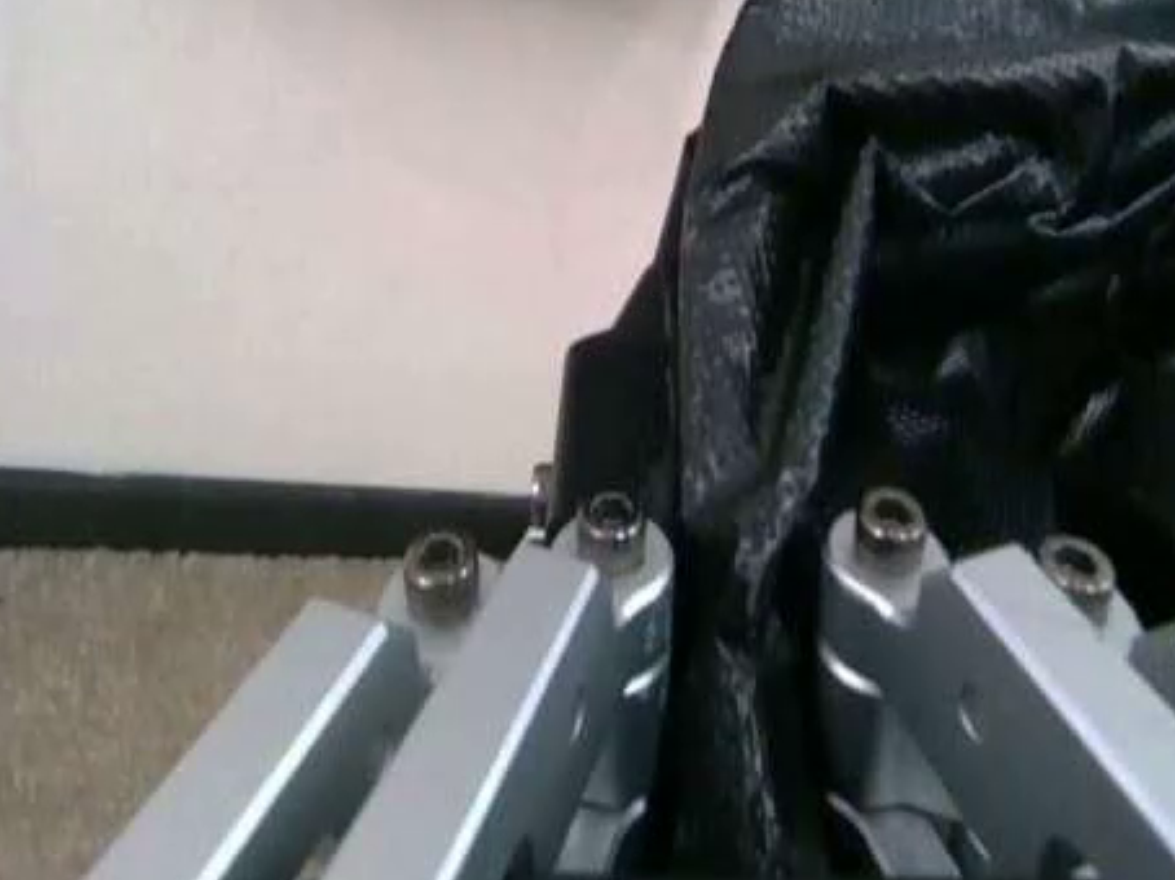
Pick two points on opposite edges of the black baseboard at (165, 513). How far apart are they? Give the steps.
Actual size: about 4.5 cm
Edges: (165, 476), (165, 548)
Size in pixels = 548 - 476 = 72 px
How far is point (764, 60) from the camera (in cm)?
11.7
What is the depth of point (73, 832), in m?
0.447
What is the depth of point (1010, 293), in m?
0.124
